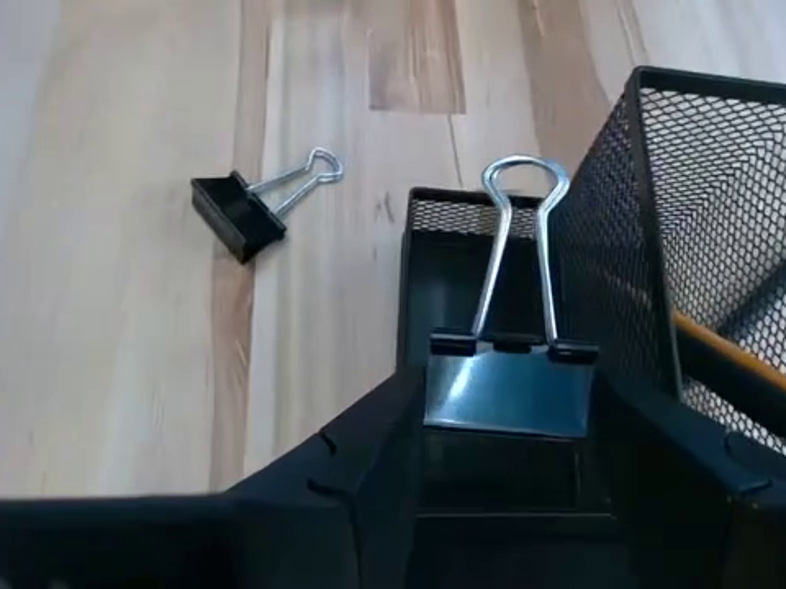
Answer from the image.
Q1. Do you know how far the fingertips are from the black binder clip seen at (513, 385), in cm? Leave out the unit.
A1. 0.9

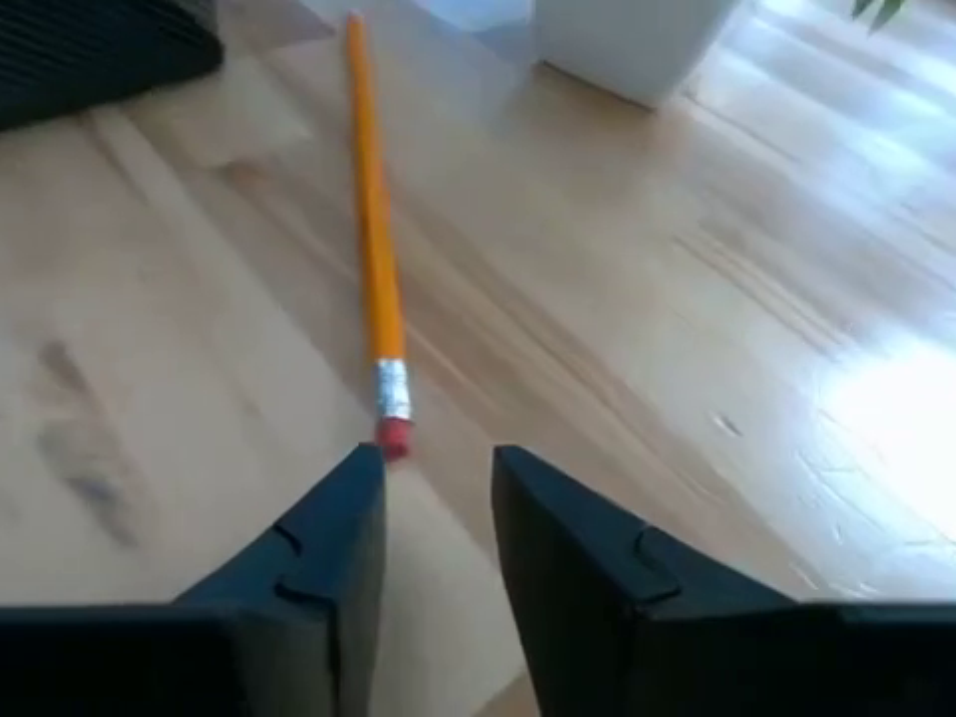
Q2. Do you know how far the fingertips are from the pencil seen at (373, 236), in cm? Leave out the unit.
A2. 7.5

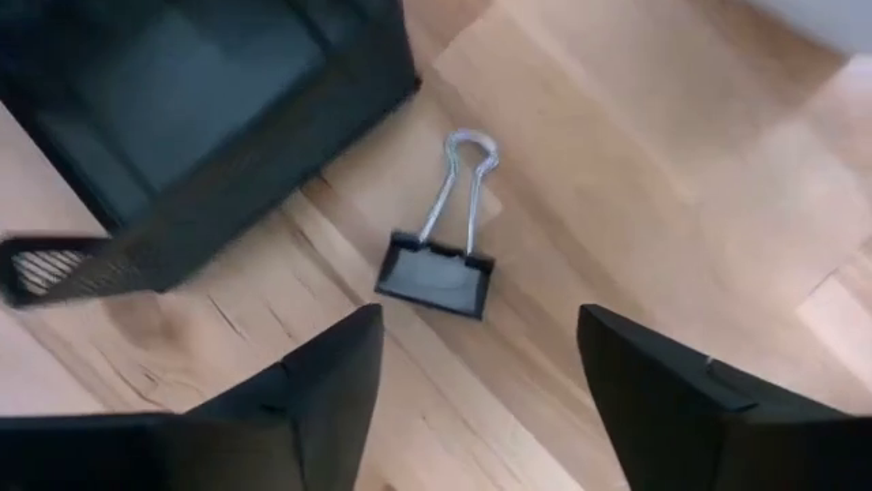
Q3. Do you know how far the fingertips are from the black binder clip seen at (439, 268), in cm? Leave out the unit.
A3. 3.4

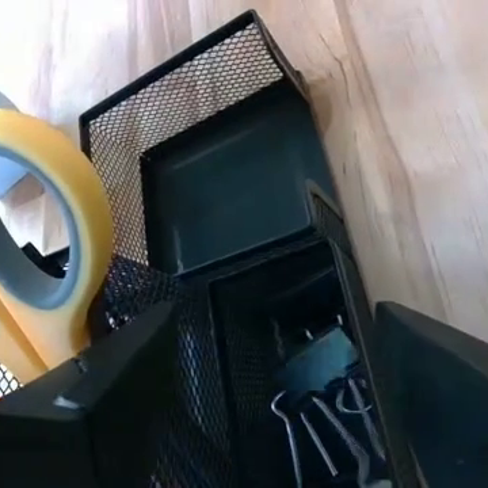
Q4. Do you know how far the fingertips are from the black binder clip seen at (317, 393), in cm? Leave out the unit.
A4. 7.9

